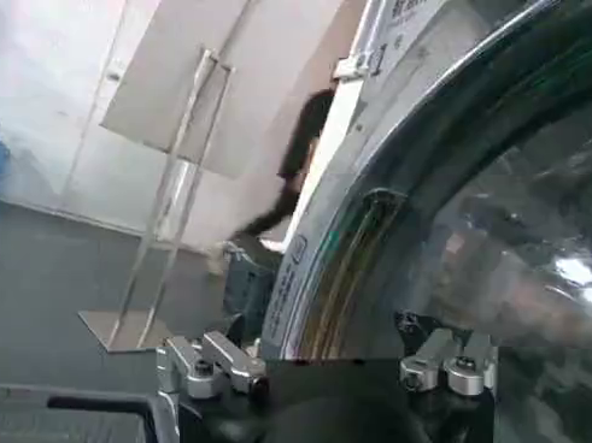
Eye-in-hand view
The depth at the point at column 227, row 52 is 1.32 metres.
The camera is separated from the point at column 578, row 105 by 0.23 metres.
The depth of the point at column 124, row 122 is 1.25 metres.
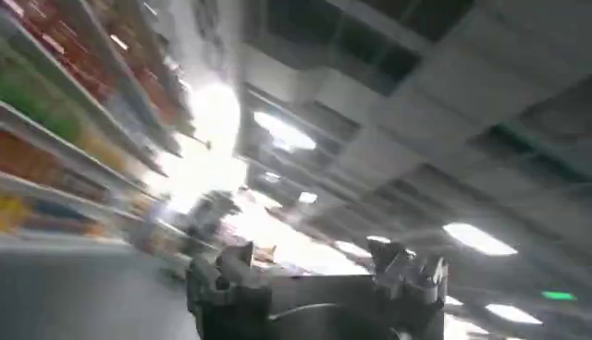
The depth at the point at column 405, row 149 is 4.19 metres.
The camera is separated from the point at column 35, row 324 by 1.47 metres.
The depth of the point at column 81, row 158 is 2.39 metres.
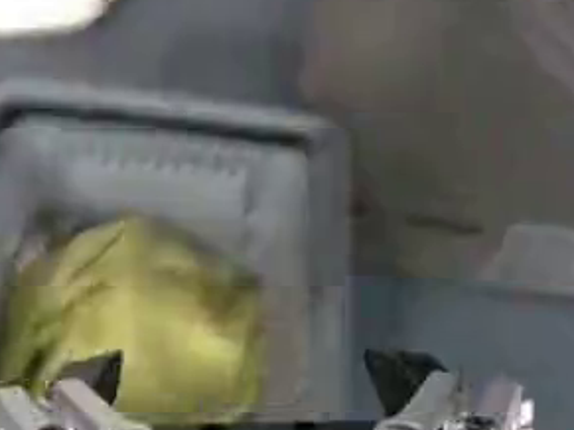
The depth at the point at column 184, row 387 is 0.55 metres.
The camera is separated from the point at column 389, row 164 by 0.63 metres.
The depth of the point at column 141, row 413 is 0.53 metres.
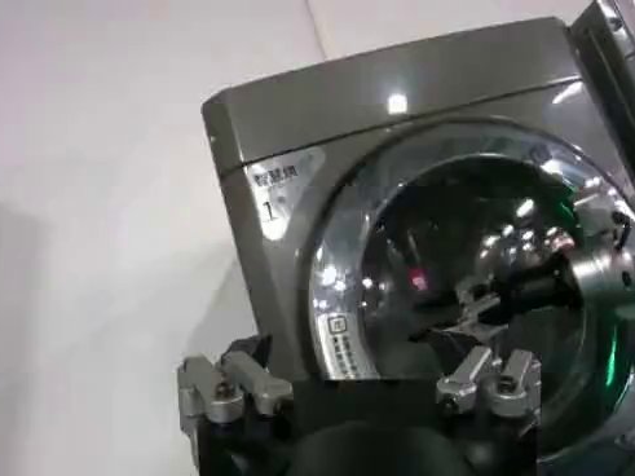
The depth at the point at column 356, row 139 is 0.68 metres.
The camera is separated from the point at column 71, row 123 by 1.53 metres.
The depth of the point at column 453, row 21 is 1.77 metres.
